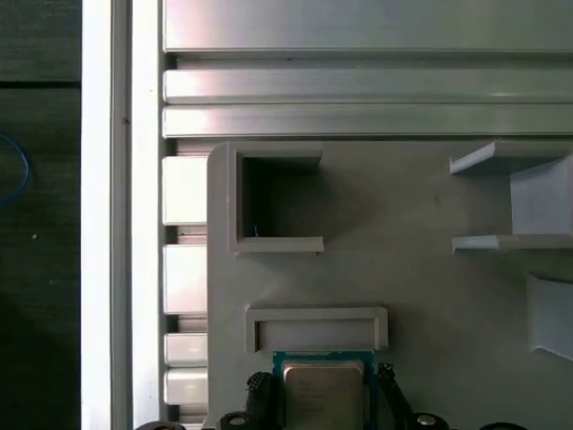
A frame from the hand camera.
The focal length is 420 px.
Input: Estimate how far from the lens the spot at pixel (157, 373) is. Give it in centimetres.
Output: 18.6
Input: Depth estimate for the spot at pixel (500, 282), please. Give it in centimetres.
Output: 18.1
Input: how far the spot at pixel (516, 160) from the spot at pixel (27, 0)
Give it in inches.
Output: 51.5
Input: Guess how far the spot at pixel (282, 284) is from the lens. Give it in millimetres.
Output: 181
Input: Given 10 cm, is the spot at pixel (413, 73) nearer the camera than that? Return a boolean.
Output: False
